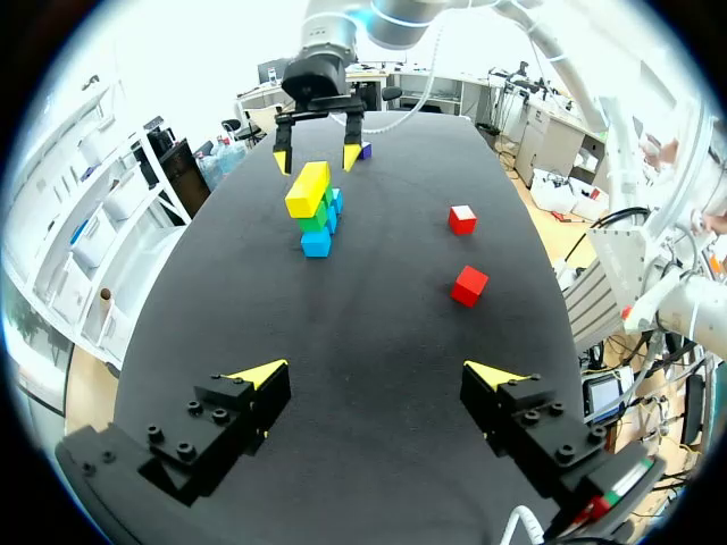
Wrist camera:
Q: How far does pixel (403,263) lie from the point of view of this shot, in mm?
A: 306
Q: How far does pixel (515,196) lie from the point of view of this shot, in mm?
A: 395
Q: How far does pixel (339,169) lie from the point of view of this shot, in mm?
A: 456
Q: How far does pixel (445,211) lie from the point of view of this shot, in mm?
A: 366
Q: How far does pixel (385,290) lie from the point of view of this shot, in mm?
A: 285
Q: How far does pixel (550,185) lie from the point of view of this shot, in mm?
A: 1408
